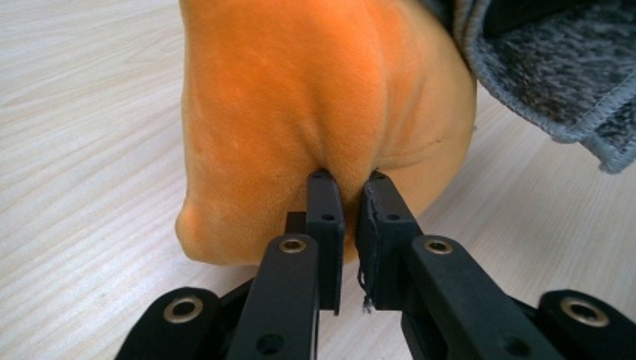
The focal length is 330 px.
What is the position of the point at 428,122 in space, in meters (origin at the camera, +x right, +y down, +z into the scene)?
(0.040, -0.020, 0.116)

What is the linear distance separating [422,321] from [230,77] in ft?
0.251

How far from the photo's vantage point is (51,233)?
0.504ft

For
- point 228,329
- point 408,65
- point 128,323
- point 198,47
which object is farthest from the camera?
point 128,323

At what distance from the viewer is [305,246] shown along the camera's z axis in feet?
0.236

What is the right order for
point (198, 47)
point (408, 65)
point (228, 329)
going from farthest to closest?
point (408, 65) → point (198, 47) → point (228, 329)

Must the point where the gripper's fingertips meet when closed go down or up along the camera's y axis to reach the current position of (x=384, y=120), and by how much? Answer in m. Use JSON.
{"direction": "up", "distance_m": 0.023}

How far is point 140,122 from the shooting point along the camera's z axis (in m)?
0.201

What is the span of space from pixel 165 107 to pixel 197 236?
0.134 m

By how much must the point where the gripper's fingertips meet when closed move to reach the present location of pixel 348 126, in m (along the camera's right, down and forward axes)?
(-0.001, -0.022, -0.019)

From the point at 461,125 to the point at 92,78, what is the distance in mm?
230

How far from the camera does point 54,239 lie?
0.499ft

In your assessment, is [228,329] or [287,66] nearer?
[228,329]

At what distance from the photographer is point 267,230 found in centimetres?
10.5

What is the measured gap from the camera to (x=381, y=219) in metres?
0.077

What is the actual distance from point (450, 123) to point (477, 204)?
0.349ft

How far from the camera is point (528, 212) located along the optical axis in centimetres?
20.6

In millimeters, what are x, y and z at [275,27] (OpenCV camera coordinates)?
(-11, -39, 82)

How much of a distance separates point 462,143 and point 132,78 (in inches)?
8.38

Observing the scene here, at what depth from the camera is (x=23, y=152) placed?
17.6cm

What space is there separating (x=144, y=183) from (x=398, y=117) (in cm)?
14.0

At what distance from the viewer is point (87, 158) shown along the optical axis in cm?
18.0

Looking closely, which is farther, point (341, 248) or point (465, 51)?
point (465, 51)

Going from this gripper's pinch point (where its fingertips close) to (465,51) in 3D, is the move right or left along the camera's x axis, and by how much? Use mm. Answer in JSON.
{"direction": "right", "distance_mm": 43}

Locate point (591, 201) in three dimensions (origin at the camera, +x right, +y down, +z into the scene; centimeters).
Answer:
(18.9, 1.5, 22.1)

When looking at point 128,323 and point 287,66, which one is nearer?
point 287,66

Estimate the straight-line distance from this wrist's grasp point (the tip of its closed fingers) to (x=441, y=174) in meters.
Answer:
0.051
